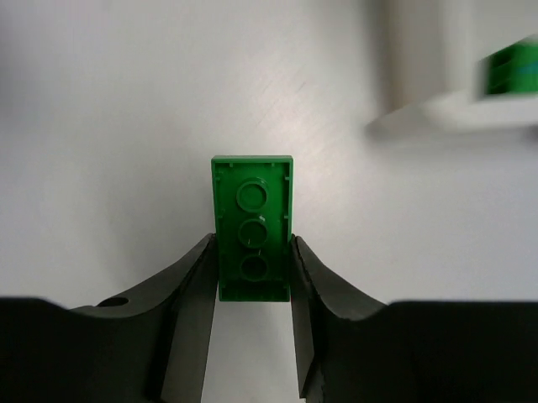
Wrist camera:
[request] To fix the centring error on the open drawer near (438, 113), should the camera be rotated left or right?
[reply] right
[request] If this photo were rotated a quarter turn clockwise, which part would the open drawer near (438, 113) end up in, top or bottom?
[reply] bottom
